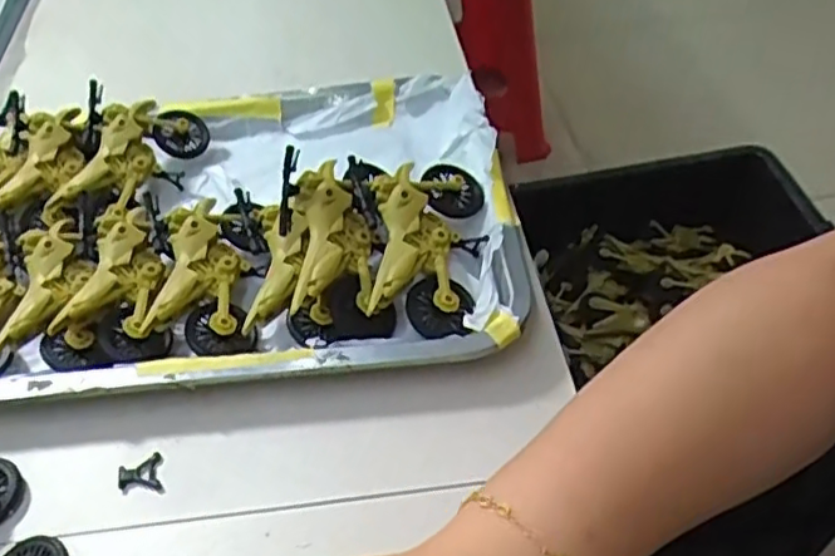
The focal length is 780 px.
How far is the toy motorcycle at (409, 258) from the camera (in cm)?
43.2
